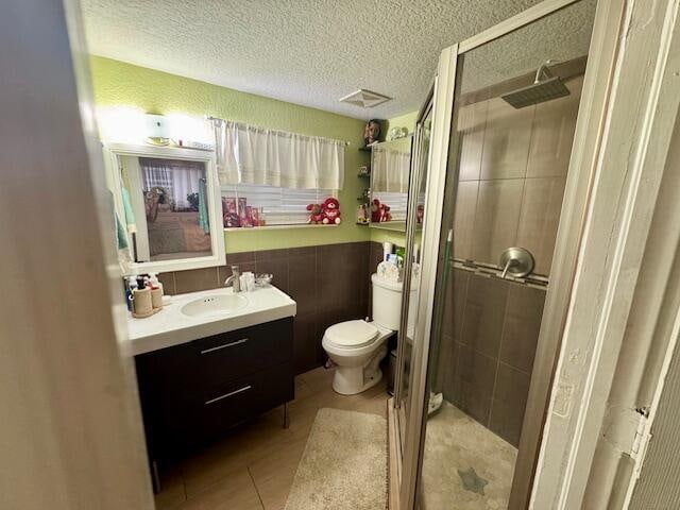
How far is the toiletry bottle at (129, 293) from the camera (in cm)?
144.5
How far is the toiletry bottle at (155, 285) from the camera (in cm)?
151.3
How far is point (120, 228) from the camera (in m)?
1.368
